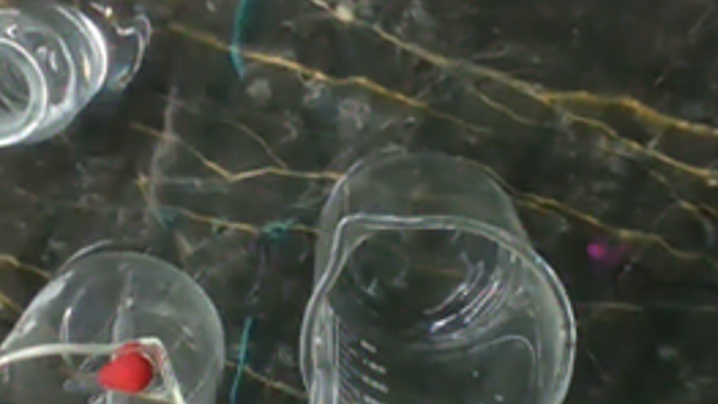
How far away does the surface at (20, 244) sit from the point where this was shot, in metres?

~0.473m

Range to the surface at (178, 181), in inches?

~18.4in

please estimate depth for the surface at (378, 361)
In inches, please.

~18.9in

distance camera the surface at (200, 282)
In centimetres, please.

~47.7cm

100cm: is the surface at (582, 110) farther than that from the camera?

no

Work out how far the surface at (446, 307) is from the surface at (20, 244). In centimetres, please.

~16.6cm

